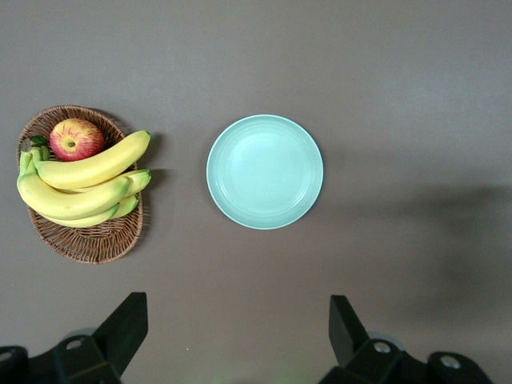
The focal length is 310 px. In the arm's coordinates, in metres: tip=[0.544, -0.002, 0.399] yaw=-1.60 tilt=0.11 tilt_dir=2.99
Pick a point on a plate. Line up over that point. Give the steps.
Plate: pixel (266, 166)
Going straight down, the gripper lands at: (255, 185)
Offset right in the picture ≈ 0.019 m
Offset up in the picture ≈ 0.035 m
Picture right, in the arm's axes = (cos(yaw), sin(yaw)) = (cos(-1.60), sin(-1.60)) = (-0.029, -1.000)
Picture up, in the arm's axes = (-sin(yaw), cos(yaw)) = (1.000, -0.029)
Move = offset right × picture right + offset up × picture up = 0.019 × (-0.029, -1.000) + 0.035 × (1.000, -0.029) = (0.034, -0.020) m
Goal = tip + move = (0.544, -0.002) + (0.034, -0.020) = (0.578, -0.022) m
Length of the move = √(0.034² + (-0.020)²) = 0.039 m
Lined up to begin with (within 0.02 m)? 0.039 ≥ 0.02, so no
